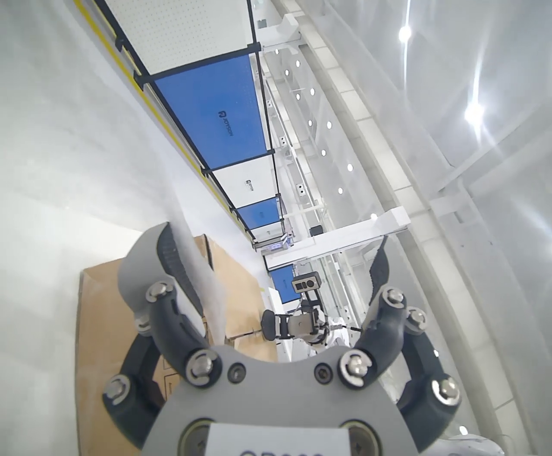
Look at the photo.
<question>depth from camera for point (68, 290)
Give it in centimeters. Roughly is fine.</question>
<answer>22 cm</answer>
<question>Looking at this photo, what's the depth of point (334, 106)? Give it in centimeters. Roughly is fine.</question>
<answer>975 cm</answer>
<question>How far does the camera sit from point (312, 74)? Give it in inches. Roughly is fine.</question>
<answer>394 in</answer>
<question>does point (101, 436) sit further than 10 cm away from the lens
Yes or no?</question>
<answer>yes</answer>
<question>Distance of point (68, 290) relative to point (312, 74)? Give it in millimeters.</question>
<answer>12604 mm</answer>
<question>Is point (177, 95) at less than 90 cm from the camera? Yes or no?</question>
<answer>no</answer>
